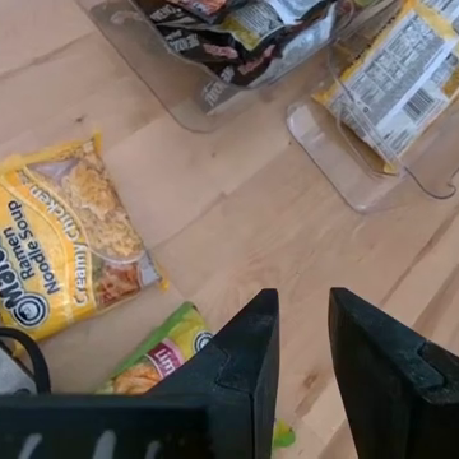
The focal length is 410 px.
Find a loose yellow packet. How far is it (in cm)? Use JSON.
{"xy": [51, 239], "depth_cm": 28.6}
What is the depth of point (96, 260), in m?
0.29
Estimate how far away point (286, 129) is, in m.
0.43
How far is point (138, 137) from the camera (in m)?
0.36
